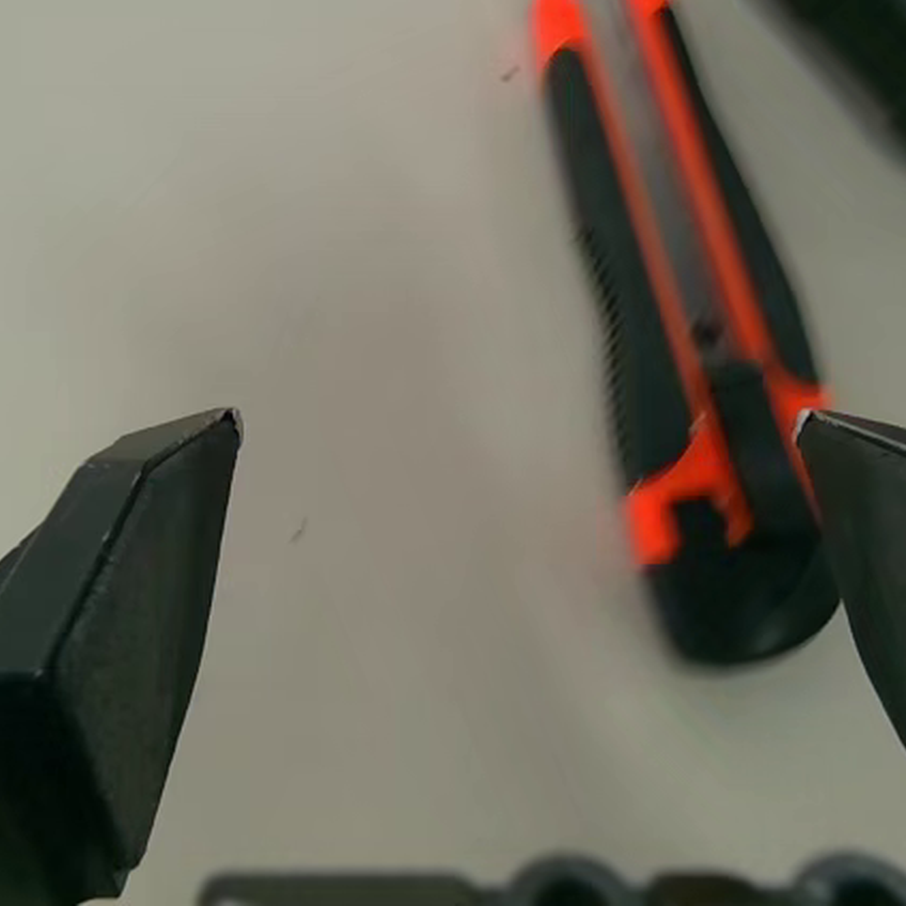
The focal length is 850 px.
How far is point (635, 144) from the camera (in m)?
0.16
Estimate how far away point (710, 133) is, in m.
0.16
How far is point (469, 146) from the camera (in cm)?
17.1
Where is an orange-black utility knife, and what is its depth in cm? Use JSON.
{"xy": [714, 370], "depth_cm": 14.6}
